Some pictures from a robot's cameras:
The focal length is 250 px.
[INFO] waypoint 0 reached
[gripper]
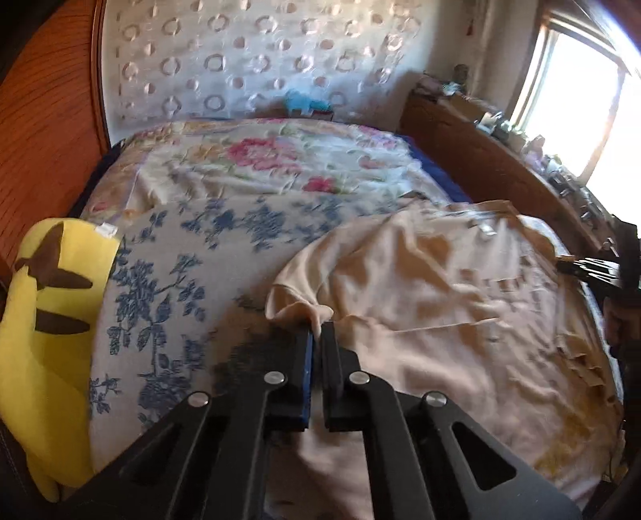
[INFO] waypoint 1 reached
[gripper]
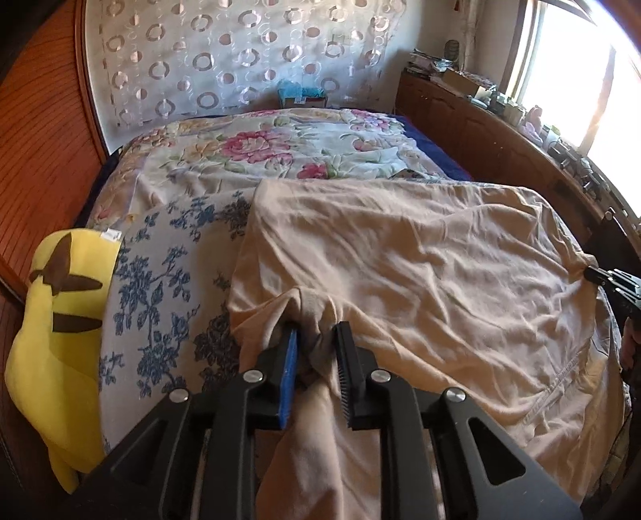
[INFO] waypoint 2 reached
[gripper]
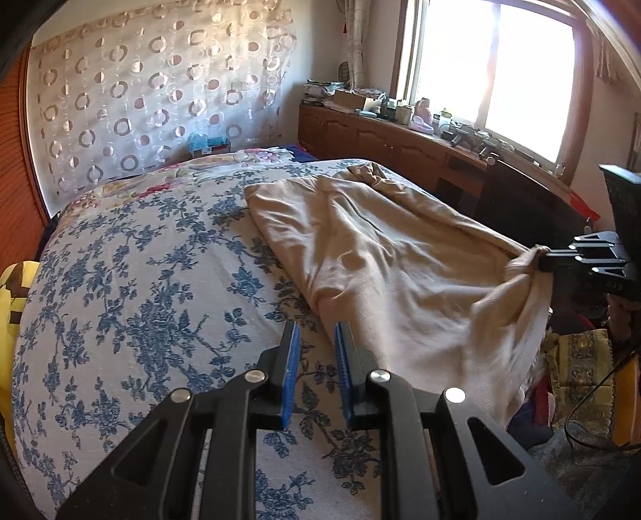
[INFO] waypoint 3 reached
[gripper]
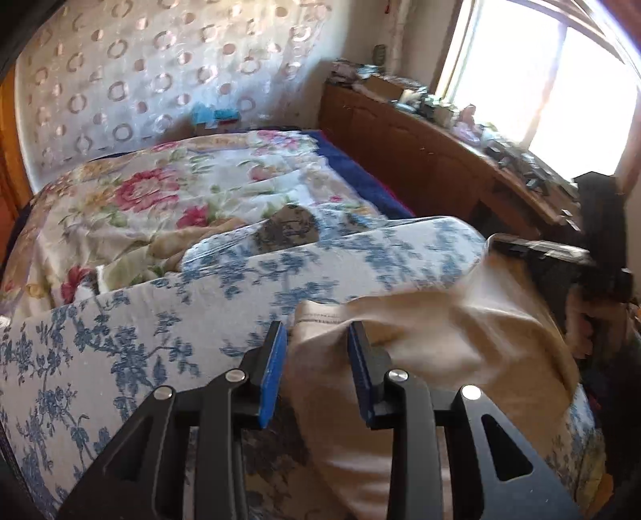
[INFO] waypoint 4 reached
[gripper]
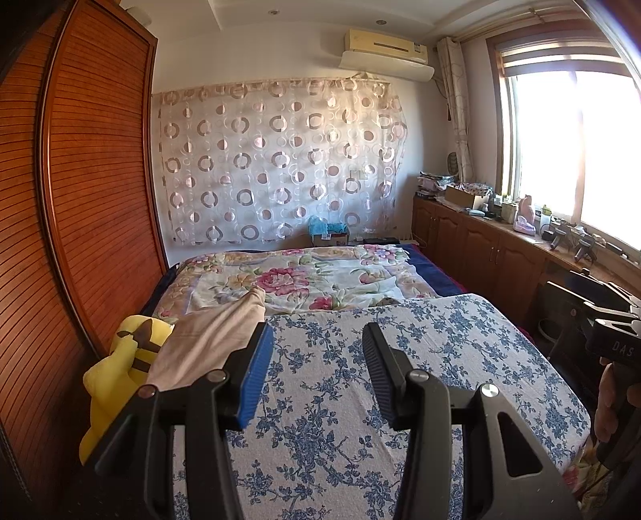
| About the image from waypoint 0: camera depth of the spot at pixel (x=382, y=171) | 898 millimetres |
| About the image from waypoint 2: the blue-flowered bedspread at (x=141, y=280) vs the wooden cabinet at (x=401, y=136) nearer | the blue-flowered bedspread |
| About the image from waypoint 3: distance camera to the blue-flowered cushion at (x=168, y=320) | 147 millimetres |
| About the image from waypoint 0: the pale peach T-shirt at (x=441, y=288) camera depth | 165 millimetres |
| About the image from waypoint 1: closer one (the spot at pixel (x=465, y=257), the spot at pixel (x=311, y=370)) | the spot at pixel (x=311, y=370) |
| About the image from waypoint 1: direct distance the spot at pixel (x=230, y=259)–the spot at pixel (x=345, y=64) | 1984 millimetres |
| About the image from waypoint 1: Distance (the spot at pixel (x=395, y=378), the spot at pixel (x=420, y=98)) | 2136 millimetres |
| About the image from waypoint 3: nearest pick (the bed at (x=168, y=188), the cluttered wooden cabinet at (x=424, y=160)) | the bed |
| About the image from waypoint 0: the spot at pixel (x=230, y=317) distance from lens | 136 millimetres |
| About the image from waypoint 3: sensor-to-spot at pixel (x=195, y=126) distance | 1298 millimetres |
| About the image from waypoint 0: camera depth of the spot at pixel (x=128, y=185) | 535 millimetres |
